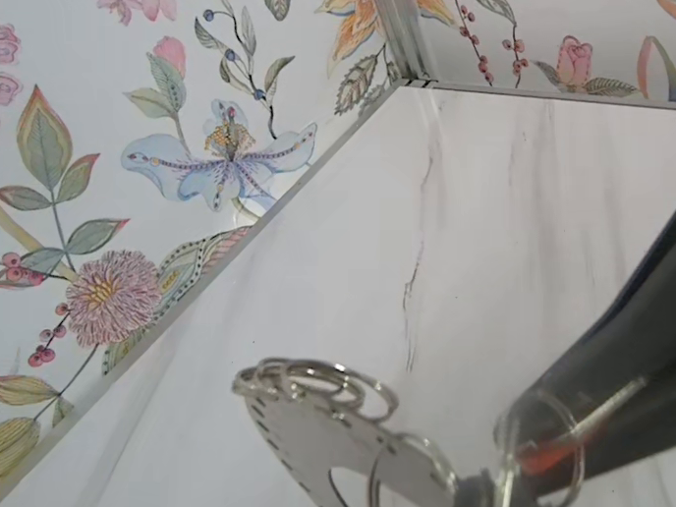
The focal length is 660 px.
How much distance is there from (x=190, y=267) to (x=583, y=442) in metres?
0.707

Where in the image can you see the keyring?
(317, 437)

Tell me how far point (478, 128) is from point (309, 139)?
23.2cm

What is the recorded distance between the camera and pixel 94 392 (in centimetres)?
72.6

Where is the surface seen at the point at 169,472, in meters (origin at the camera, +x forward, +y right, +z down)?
(0.586, -0.120, 0.151)

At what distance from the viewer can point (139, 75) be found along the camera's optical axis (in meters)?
0.706

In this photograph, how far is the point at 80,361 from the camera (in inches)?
28.67

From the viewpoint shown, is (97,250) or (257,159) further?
(257,159)

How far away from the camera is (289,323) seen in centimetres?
65.0

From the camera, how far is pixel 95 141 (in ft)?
2.282

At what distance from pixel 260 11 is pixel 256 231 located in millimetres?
237

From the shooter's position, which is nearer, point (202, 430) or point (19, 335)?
point (202, 430)

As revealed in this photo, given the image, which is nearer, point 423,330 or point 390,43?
point 423,330

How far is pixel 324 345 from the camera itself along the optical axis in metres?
0.609

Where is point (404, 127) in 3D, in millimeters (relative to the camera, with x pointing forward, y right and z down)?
(815, 84, -148)

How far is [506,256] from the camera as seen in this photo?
0.592 metres

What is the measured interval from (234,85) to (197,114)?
0.178ft

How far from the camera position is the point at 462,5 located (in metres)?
0.831
